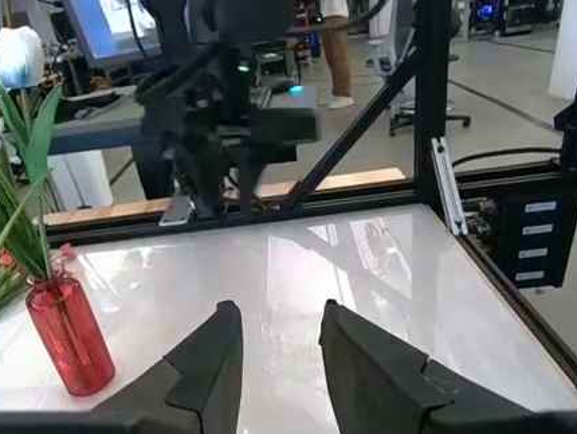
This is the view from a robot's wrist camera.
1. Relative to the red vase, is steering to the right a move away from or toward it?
Away from.
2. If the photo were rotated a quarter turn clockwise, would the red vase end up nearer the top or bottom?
Top.
